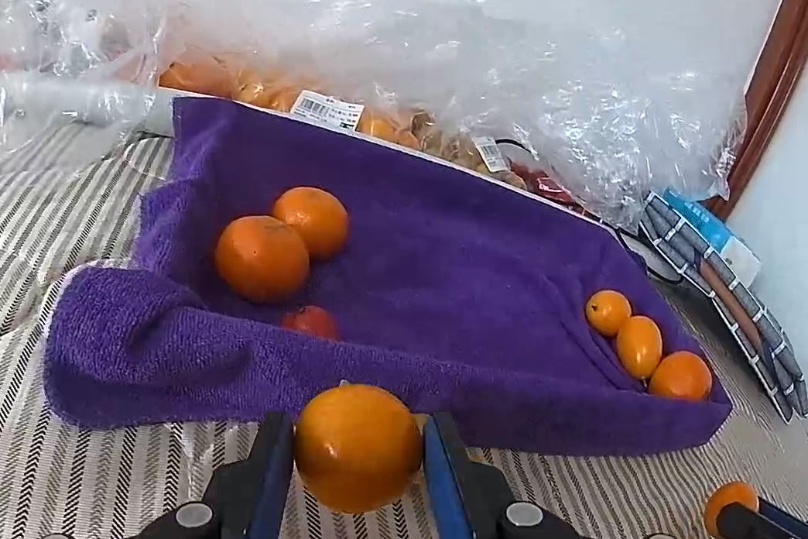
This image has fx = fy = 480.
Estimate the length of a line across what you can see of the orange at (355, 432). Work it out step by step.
Physical size: about 3.5 cm
Endpoints: (349, 383), (367, 511)
Size in pixels = sqrt((367 - 349)^2 + (511 - 383)^2) = 129 px
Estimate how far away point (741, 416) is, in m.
0.301
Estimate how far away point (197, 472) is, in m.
0.143
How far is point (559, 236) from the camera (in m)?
0.360
